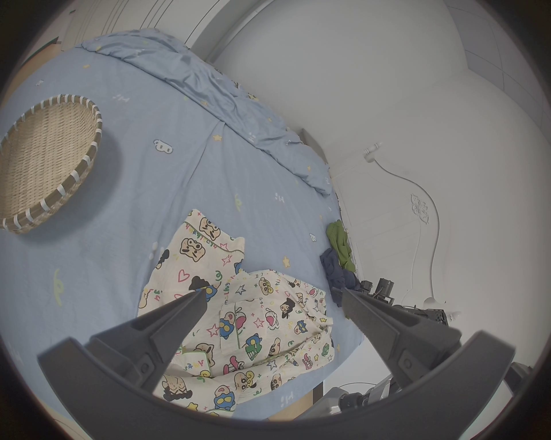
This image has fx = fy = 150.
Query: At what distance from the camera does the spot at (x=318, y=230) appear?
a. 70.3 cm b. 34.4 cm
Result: a
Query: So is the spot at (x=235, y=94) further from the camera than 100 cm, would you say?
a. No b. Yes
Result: a
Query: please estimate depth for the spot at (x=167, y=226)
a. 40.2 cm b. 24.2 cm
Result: b
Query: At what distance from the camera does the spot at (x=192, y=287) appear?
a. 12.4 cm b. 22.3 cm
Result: b
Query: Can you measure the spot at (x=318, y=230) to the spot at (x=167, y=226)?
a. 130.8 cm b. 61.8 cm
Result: b
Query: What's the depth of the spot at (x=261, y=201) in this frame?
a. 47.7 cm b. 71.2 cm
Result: a
